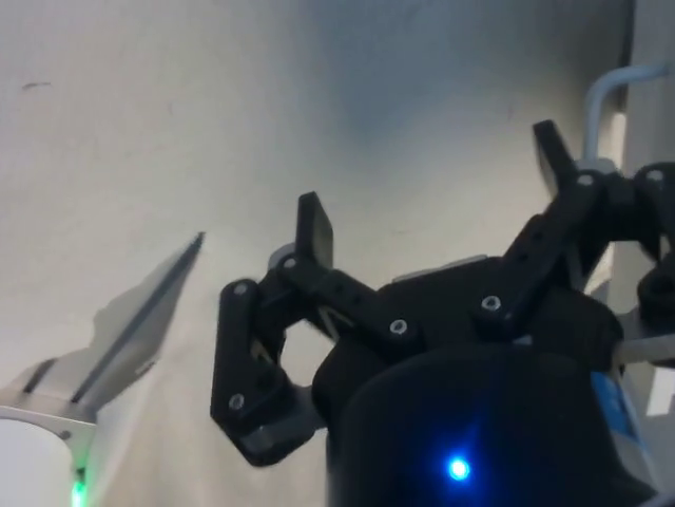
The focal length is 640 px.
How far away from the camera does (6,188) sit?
1.379 ft

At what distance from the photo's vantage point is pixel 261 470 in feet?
2.33

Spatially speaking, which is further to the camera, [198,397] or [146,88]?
[198,397]

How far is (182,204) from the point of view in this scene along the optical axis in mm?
471

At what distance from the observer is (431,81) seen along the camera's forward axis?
1.574ft

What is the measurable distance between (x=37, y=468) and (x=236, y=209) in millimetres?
270

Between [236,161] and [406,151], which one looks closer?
[236,161]

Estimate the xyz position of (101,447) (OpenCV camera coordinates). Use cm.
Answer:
(-20.7, 15.8, 56.2)

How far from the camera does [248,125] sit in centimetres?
45.1

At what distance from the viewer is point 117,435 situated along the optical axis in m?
0.55

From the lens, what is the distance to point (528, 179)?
57.4 centimetres

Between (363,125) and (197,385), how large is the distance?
28.4cm

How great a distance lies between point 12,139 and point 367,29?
24.0 cm

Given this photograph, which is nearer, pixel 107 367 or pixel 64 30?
pixel 64 30

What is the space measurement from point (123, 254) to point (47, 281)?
2.22 inches

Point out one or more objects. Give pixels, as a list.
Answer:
- white drawer handle (593, 114)

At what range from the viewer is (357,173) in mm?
508

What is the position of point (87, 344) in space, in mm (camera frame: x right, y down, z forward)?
(-201, 64, 514)
